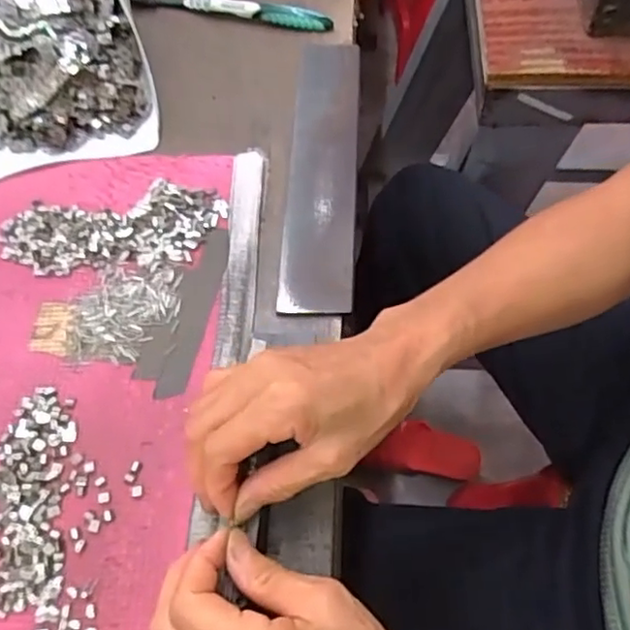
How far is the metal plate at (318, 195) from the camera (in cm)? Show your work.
Opposite edges: (328, 44), (313, 315)
True size ~ 20.0 cm
Size in pixels = sqrt((328 - 313)**2 + (315 - 44)**2) = 271 px
Focal length ~ 630 px
Depth = focal length * true size / size in pixels = 630 * 20.0 / 271 = 46.5 cm
